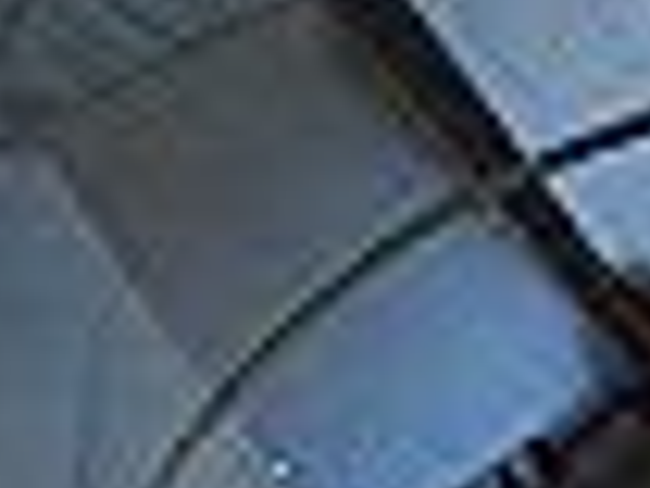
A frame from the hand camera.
Distance from camera to the point at (256, 256): does it exceed 90 centimeters? True or false?
False
What distance is the point at (18, 156) from the camera at?
About 45.7 centimeters.
Let me know the depth of the point at (643, 319).
52.0 centimeters or so.
Give me the range from the camera to the point at (481, 406).
Around 50.1 centimeters.
Give the 3D distance separating the point at (493, 156) and the point at (256, 256).
About 12.2 centimeters, straight-line.
Less than 80 centimeters from the camera: is that where the point at (168, 244) is? True or false?
True
